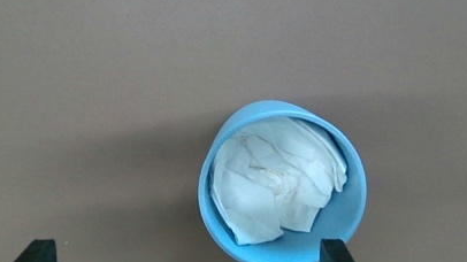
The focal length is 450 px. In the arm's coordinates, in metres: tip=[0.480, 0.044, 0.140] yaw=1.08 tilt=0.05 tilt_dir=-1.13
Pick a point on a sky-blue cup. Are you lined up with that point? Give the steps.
Sky-blue cup: at (291, 253)
Where the gripper would land: (200, 191)
Error right in the image: about 0.045 m
Error up in the image: about -0.034 m
Image right, in the arm's axes = (cos(yaw), sin(yaw)) = (cos(1.08), sin(1.08)) = (0.471, 0.882)
Image up, in the arm's axes = (-sin(yaw), cos(yaw)) = (-0.882, 0.471)
Move = error right * image right + error up * image up = 0.045 * (0.471, 0.882) + (-0.034) * (-0.882, 0.471) = (0.051, 0.024) m
Target = tip + move = (0.480, 0.044) + (0.051, 0.024) = (0.531, 0.068) m
Distance to move = sqrt(0.051^2 + 0.024^2) = 0.056 m
Lined up (within 0.02 m)? 0.056 >= 0.02, so no
